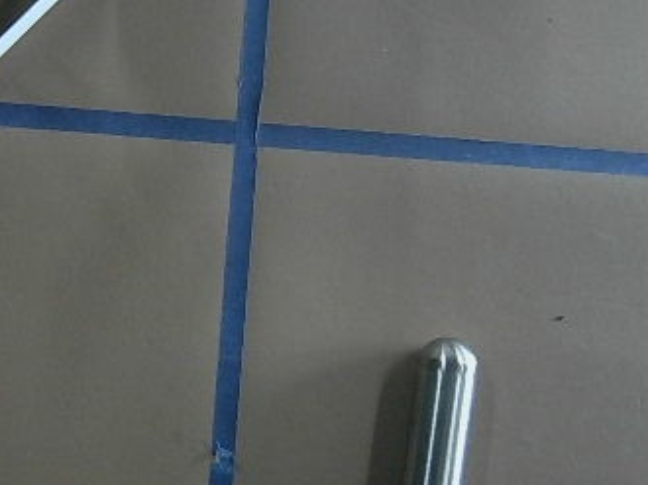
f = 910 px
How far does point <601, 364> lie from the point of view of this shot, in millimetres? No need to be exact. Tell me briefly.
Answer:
Approximately 391 mm.
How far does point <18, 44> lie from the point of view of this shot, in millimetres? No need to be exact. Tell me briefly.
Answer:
Approximately 362 mm.
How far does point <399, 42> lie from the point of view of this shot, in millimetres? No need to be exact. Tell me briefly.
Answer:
Approximately 378 mm.
